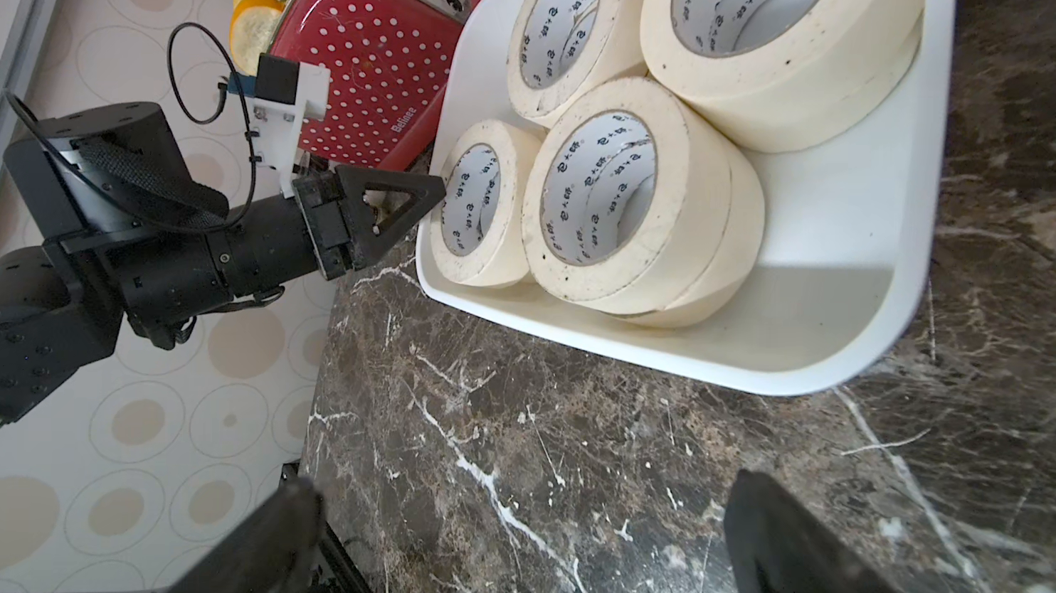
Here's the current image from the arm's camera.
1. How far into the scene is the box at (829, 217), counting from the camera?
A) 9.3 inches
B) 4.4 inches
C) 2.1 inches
A) 9.3 inches
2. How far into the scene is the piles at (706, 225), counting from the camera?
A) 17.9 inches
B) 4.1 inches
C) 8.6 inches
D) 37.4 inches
C) 8.6 inches
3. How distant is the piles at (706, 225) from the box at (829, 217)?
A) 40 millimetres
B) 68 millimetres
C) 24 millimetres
B) 68 millimetres
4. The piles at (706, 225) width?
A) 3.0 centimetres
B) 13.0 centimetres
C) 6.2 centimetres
B) 13.0 centimetres
